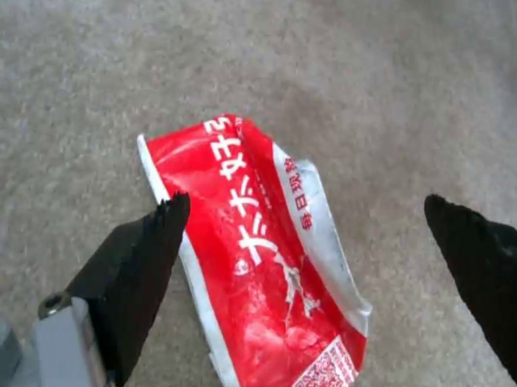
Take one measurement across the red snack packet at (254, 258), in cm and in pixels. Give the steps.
Physical size ≈ 8.3 cm
Endpoints: (188, 282), (336, 229)
Apparent size = √((336 − 188)² + (282 − 229)²) = 157 px
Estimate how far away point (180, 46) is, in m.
0.210
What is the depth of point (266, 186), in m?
0.175
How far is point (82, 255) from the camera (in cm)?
15.4
